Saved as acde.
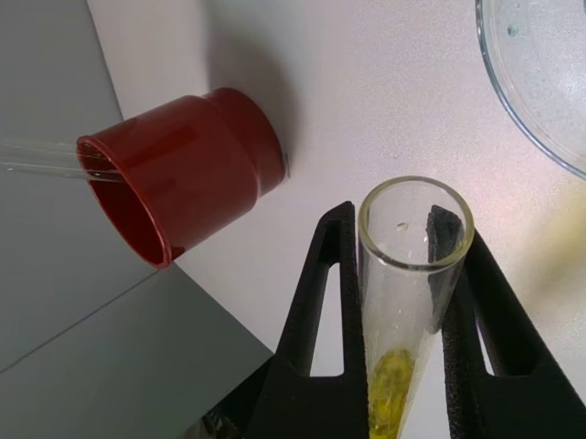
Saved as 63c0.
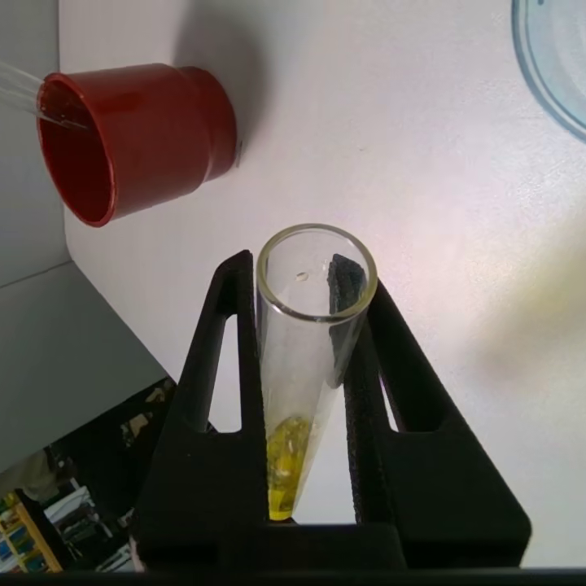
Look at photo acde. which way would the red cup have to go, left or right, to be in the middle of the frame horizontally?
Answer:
right
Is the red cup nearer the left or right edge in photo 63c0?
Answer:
left
